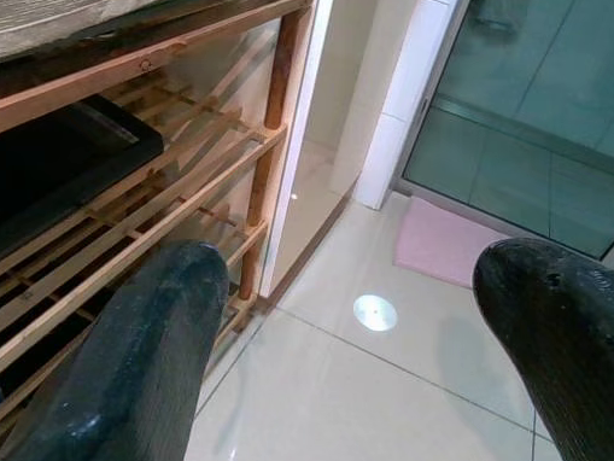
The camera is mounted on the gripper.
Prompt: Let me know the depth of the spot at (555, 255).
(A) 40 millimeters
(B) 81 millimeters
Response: (B)

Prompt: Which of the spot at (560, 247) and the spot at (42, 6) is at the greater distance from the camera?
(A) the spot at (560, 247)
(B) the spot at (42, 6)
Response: (B)

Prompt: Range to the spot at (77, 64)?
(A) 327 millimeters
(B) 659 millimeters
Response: (A)

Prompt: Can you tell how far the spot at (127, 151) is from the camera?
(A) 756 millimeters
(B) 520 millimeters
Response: (B)

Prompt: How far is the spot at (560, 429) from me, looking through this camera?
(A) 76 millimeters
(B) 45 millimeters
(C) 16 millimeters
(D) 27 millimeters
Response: (A)

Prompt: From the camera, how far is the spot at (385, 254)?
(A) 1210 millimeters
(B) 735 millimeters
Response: (A)

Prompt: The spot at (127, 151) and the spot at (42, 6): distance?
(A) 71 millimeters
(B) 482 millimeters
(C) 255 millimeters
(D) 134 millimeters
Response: (C)

